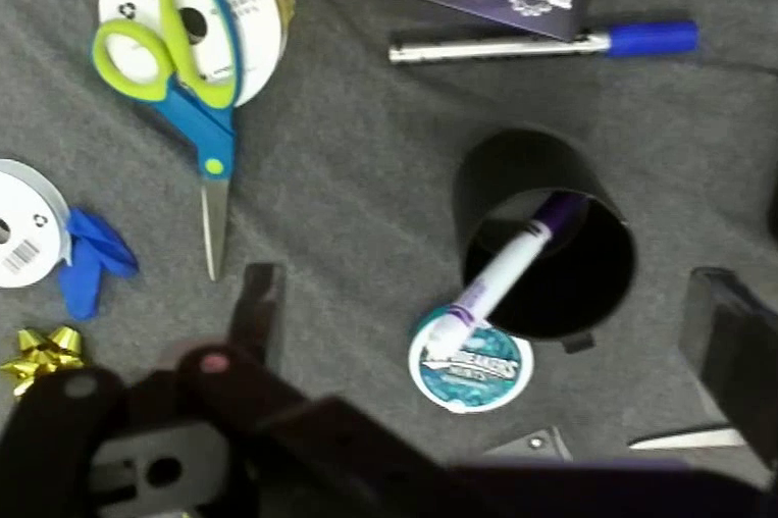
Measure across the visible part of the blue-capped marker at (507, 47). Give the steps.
Real span ≈ 16.3 cm
Endpoints: (388, 56), (698, 35)
Span in pixels = √((698 − 388)² + (56 − 35)²) = 311 px
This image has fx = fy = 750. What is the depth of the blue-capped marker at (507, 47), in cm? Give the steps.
Distance from the camera = focal length × real span / span in pixels = 750 × 16.3 / 311 = 39.3 cm
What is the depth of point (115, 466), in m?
0.11
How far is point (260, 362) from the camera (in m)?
0.12
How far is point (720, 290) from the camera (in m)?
0.15
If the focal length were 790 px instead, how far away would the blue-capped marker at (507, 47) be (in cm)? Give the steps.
Distance from the camera = focal length × real span / span in pixels = 790 × 16.3 / 311 = 41.4 cm
